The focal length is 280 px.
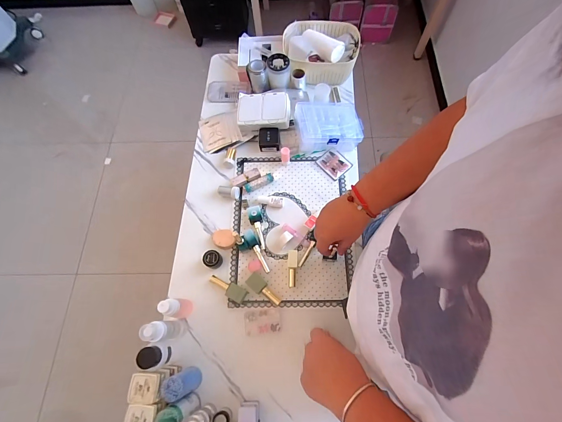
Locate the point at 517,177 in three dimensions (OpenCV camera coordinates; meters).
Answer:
(0.169, -0.024, 0.192)

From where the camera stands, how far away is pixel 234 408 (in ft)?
1.780

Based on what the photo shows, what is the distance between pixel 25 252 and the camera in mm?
2048

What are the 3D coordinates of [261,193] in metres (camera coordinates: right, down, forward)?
(-0.051, -0.045, 0.717)

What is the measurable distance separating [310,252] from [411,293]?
0.359 metres

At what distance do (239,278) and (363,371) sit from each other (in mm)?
336

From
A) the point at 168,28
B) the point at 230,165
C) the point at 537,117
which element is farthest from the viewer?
the point at 168,28

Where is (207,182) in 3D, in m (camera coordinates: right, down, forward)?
(-0.190, -0.074, 0.734)

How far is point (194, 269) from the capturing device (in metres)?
0.638

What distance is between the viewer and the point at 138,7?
7.025 feet

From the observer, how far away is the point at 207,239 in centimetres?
67.3

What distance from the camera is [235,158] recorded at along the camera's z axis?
0.760m

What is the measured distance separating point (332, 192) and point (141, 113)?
1496 mm

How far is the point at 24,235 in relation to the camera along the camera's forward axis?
2063mm

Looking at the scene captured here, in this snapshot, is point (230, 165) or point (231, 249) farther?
point (230, 165)

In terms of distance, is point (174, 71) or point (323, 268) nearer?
point (323, 268)

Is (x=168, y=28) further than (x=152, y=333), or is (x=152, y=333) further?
(x=168, y=28)

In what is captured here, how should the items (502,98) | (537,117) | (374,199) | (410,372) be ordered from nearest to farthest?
(537,117)
(502,98)
(410,372)
(374,199)

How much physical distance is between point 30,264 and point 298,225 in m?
2.317

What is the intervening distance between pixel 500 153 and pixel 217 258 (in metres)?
0.546

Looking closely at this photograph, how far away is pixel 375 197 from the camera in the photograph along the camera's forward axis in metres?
0.448

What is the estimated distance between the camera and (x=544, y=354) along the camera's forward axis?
156 mm

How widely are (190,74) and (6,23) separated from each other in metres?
1.256
